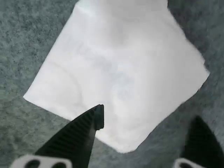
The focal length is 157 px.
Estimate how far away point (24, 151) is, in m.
0.254
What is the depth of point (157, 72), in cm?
18.7
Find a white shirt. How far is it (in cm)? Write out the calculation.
Position in the image: (119, 77)
Edges: (62, 30), (186, 101)
Apparent size = √((186 - 62)² + (101 - 30)²) = 143 px
Actual size ≈ 17.4 cm
Distance = focal length × actual size / apparent size = 157 × 17.4 / 143 = 19.1 cm
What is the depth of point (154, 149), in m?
0.242
